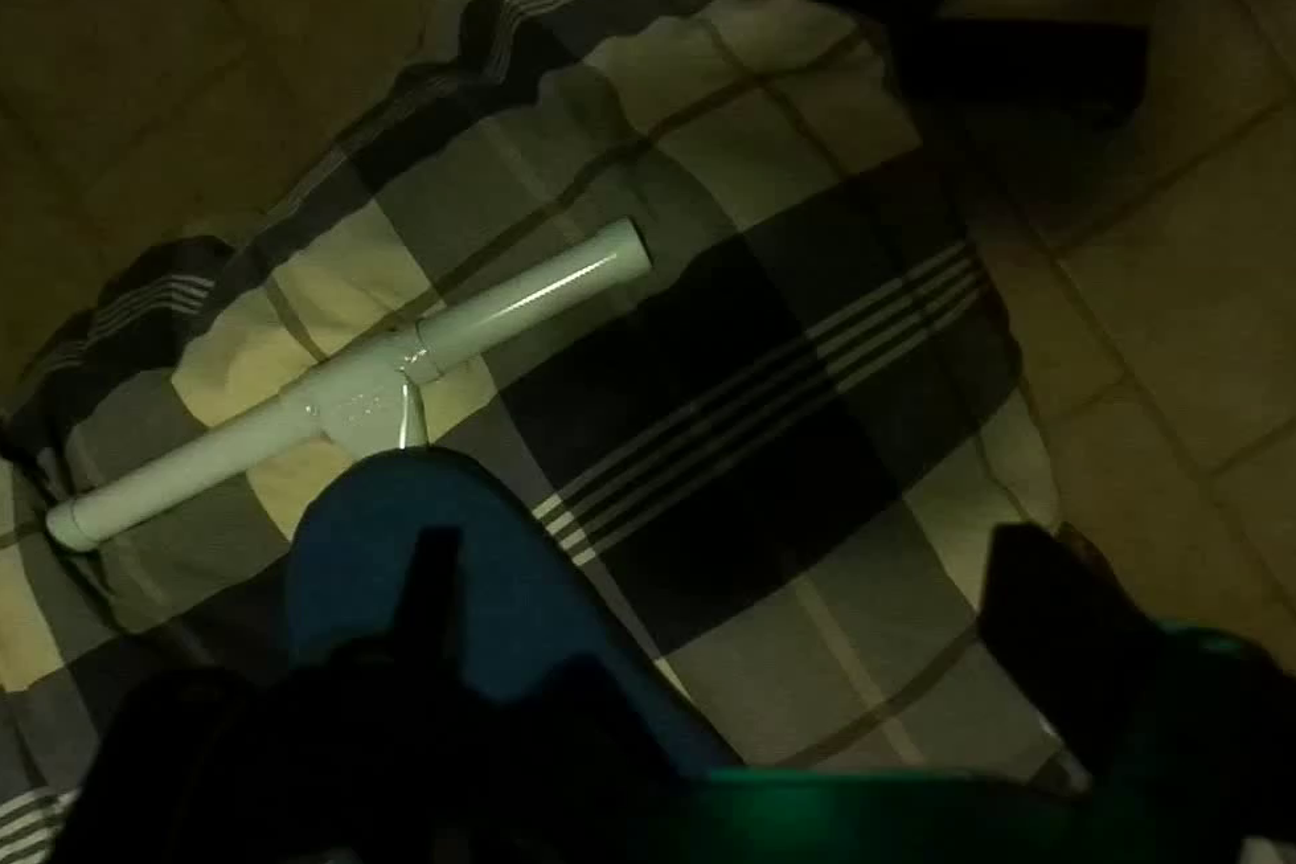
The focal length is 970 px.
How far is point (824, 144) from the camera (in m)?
0.52
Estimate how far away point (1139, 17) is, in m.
1.04
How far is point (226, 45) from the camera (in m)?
1.18
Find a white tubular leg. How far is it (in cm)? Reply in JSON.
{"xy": [357, 385], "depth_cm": 50.0}
